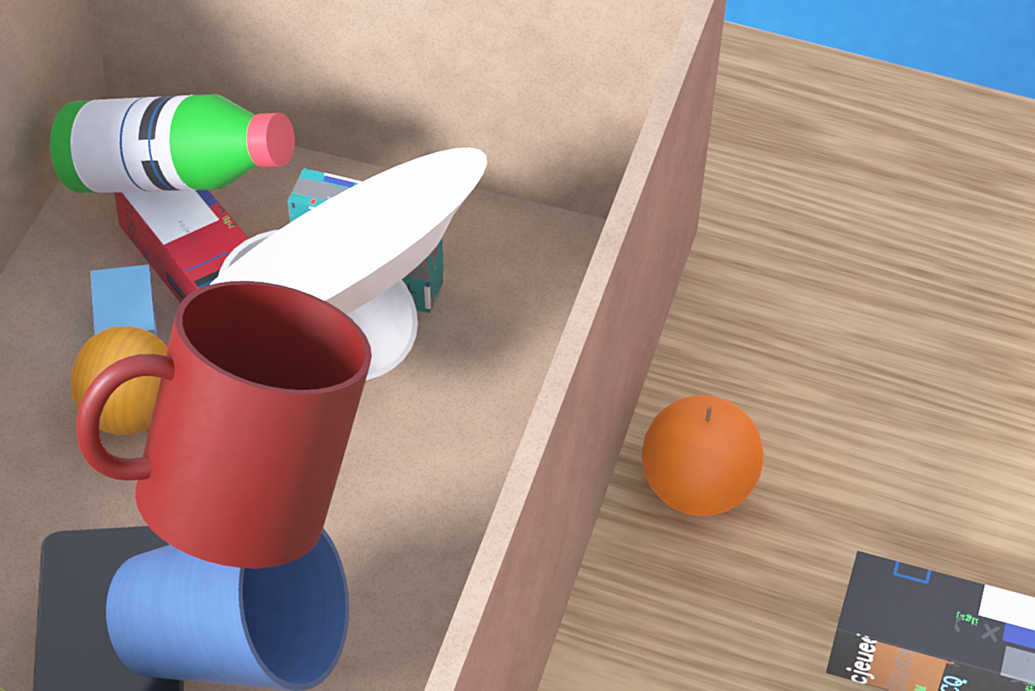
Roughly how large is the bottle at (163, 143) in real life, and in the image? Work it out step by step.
Real span ≈ 14.8 cm
Edge pixels: (50, 148), (293, 138)
Span in the image = √((293 - 50)² + (148 - 138)²) = 243 px
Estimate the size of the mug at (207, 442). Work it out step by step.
Real span ≈ 12.6 cm
Edge pixels: (177, 548), (255, 281)
Span in the image = √((255 - 177)² + (548 - 281)²) = 278 px
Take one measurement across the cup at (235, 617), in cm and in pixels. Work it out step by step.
Real span ≈ 11.5 cm
Edge pixels: (108, 631), (349, 606)
Span in the image = √((349 - 108)² + (631 - 606)²) = 242 px
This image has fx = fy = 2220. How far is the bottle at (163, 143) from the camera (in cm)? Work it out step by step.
Depth = focal length · real span / span in the image = 2220 · 14.8 / 243 = 135.2 cm
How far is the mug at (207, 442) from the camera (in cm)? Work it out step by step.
Depth = focal length · real span / span in the image = 2220 · 12.6 / 278 = 100.6 cm
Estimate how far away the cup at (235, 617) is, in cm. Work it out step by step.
Depth = focal length · real span / span in the image = 2220 · 11.5 / 242 = 105.5 cm
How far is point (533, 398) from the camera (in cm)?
127.8
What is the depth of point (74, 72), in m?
1.37
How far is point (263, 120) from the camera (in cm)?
124.8
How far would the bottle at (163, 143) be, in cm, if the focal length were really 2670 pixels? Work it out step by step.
Depth = focal length · real span / span in the image = 2670 · 14.8 / 243 = 162.6 cm
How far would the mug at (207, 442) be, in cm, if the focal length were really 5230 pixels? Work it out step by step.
Depth = focal length · real span / span in the image = 5230 · 12.6 / 278 = 237.0 cm
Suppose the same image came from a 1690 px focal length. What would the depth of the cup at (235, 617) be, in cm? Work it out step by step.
Depth = focal length · real span / span in the image = 1690 · 11.5 / 242 = 80.3 cm
